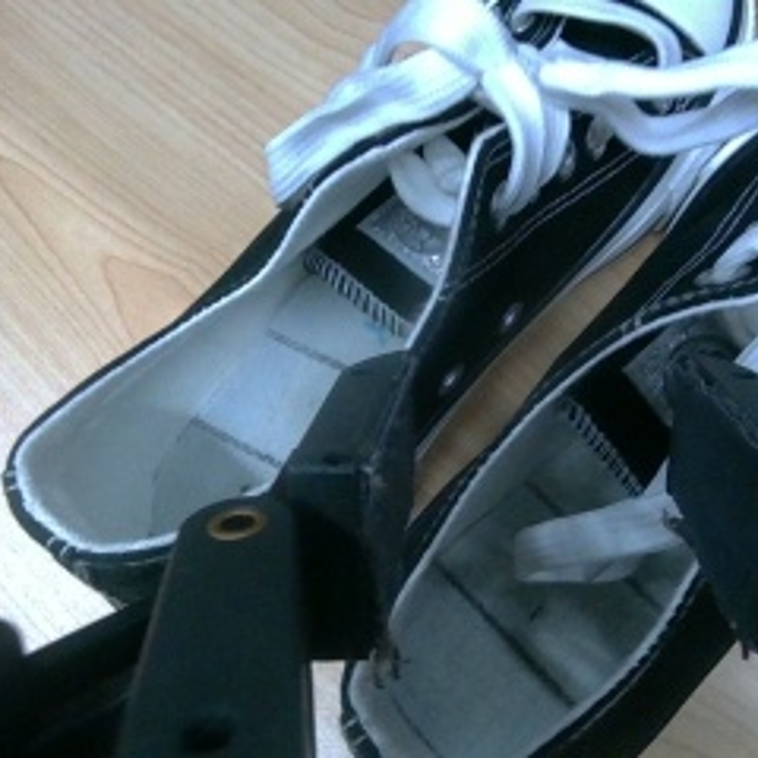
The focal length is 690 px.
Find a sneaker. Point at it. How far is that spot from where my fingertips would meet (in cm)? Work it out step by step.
Where the fingertips would meet: pixel (530, 418), depth ≈ 11.2 cm
Sneaker: pixel (497, 153), depth ≈ 13.0 cm
Ahead = object depth - fingertip depth = 13.0 - 11.2 = 1.8 cm
Right of the fingertips ≈ -0.5 cm
Down from the fingertips ≈ -4.9 cm
Total distance = sqrt(ahead^2 + right^2 + down^2) = sqrt(1.8^2 + (-0.5)^2 + (-4.9)^2) = 5.2 cm
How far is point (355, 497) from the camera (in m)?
0.073
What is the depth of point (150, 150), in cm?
23.1
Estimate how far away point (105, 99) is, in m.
0.238
